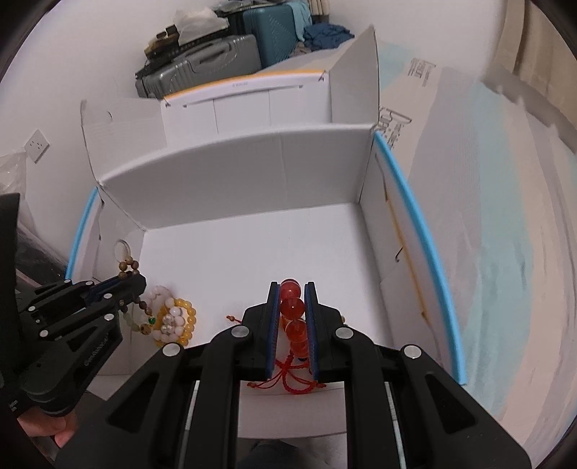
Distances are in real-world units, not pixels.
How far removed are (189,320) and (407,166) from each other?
39.6cm

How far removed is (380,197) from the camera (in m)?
0.208

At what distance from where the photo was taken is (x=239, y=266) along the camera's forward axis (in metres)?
0.261

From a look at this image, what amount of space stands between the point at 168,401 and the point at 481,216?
1.384ft

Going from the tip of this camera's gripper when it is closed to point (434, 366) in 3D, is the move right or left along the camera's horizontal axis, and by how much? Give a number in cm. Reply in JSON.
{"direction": "right", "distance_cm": 4.3}

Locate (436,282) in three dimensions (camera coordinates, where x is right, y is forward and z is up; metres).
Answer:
(0.092, 0.122, -0.030)

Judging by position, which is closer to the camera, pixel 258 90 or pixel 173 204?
pixel 173 204

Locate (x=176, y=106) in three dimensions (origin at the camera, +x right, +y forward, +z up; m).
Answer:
(-0.243, 0.352, 0.264)

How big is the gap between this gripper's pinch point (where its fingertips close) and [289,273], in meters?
0.124

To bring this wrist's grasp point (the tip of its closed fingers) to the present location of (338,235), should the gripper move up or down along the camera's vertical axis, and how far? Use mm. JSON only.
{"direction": "up", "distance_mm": 37}

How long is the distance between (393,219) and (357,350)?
0.146 metres

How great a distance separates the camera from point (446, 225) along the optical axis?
0.268 m

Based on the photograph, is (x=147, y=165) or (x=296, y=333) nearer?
(x=296, y=333)

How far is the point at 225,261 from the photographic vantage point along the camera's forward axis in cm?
26.5

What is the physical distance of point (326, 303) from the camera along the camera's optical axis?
0.232 metres

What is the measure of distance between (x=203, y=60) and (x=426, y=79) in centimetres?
78.8

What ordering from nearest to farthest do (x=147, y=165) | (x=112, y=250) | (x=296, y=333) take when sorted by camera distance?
(x=296, y=333), (x=147, y=165), (x=112, y=250)

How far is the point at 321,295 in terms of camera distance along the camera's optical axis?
0.237 m

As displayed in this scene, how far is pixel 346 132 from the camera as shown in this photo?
19.7 cm

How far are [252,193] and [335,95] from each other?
0.809 feet

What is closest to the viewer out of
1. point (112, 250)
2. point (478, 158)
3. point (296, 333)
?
point (296, 333)

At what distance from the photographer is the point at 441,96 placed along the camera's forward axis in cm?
50.4

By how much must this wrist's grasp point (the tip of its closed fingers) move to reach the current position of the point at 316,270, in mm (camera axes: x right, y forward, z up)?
(23, 122, -4)

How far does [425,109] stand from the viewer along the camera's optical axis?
45.3 centimetres

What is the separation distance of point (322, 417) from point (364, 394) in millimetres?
197

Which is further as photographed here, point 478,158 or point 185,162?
point 478,158

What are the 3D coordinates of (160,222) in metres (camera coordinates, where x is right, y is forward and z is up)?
(-0.200, 0.288, 0.019)
